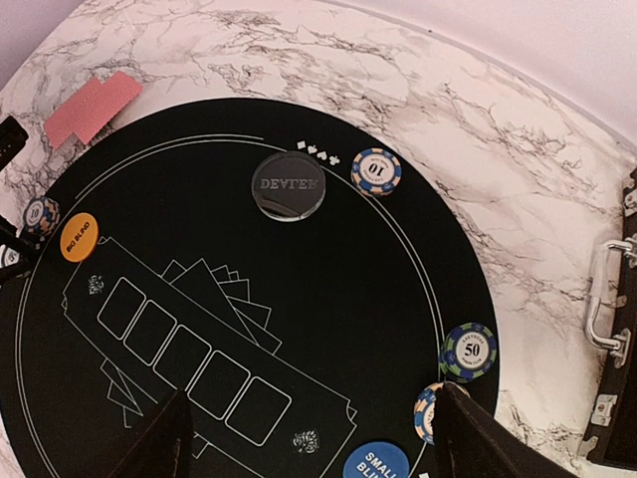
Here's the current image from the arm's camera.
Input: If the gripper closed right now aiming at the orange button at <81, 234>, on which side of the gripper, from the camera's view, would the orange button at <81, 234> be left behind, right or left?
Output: Left.
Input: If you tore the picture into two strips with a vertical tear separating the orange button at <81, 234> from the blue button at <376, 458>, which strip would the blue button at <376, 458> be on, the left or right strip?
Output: Right.
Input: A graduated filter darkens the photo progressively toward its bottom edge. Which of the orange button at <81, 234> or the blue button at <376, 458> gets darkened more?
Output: The blue button.
